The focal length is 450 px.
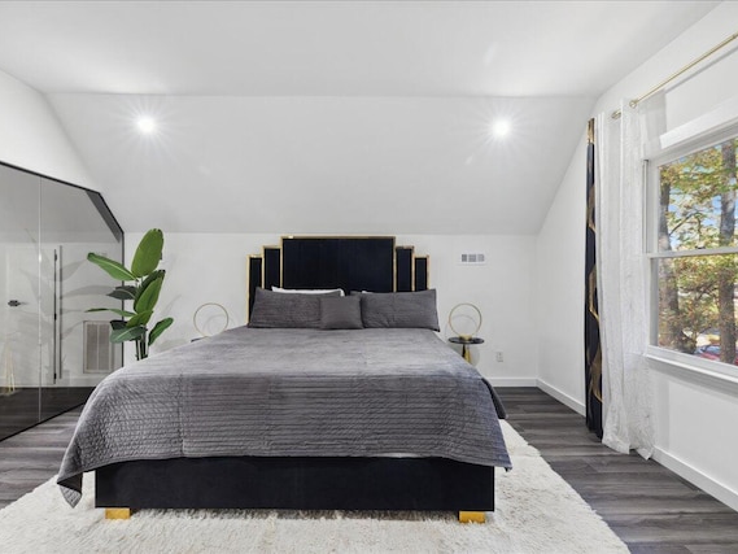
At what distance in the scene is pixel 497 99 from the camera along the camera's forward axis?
370cm

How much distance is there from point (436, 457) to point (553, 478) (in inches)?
36.0

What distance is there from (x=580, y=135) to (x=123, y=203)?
14.5 ft

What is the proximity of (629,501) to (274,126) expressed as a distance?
365cm

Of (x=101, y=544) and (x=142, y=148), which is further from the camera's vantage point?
(x=142, y=148)

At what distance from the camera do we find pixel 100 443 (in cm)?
201

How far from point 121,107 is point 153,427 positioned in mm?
2942

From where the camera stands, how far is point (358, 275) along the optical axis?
15.3 ft

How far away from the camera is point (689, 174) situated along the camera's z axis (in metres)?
2.74

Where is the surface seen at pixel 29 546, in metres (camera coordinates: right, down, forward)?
(-1.43, 1.13, 1.88)

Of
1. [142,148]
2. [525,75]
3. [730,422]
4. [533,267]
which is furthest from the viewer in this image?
[533,267]

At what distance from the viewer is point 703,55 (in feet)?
8.00

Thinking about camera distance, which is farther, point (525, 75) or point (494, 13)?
point (525, 75)

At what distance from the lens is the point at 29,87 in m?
3.53

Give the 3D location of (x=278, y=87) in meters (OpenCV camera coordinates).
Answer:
(-0.71, -1.48, 3.50)

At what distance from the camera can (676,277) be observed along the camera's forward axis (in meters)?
2.84

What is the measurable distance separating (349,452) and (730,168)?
8.27ft

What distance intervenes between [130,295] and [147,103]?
1.75m

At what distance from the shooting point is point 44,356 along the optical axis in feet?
11.8

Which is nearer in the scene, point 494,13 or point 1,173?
point 494,13

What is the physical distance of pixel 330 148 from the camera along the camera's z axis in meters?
4.10

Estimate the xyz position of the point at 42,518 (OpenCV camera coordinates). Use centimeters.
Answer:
(-153, 113, 210)

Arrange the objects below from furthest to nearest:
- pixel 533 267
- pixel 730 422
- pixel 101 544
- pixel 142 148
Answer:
1. pixel 533 267
2. pixel 142 148
3. pixel 730 422
4. pixel 101 544
